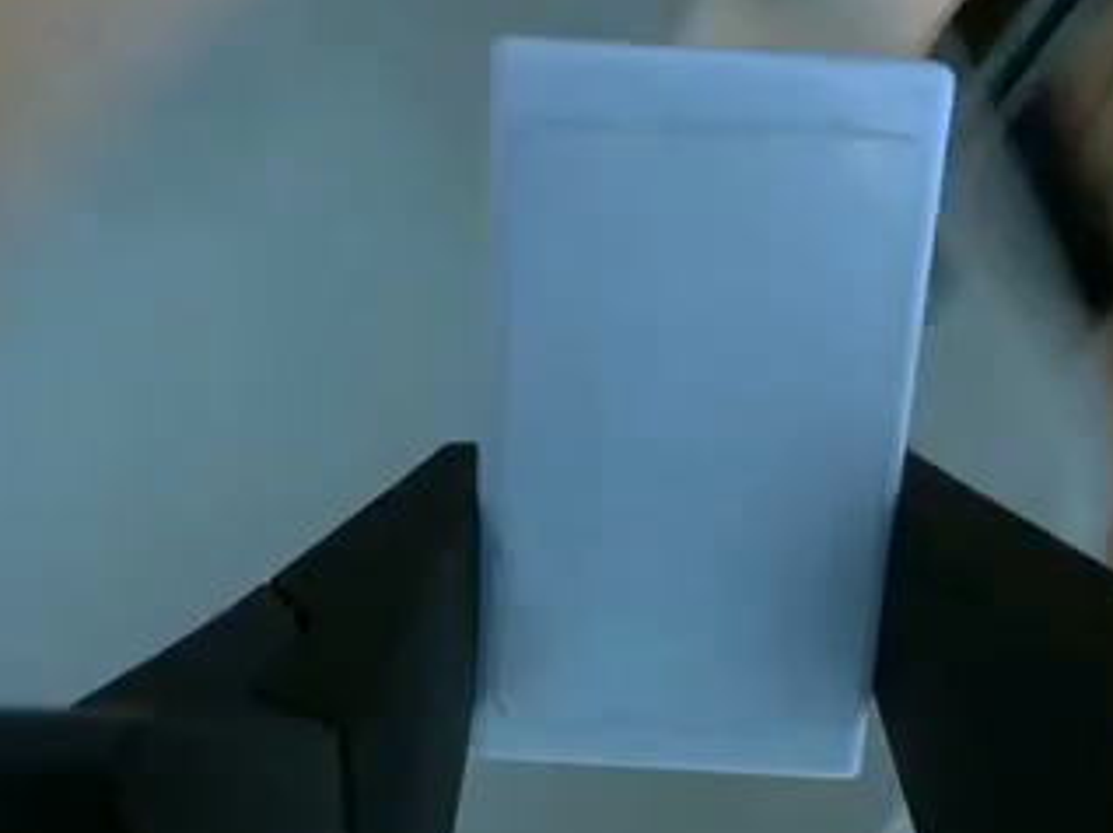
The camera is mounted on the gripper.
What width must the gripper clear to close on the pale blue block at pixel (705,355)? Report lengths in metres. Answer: Approximately 0.032 m
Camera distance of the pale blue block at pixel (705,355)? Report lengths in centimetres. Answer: Approximately 8.9 cm
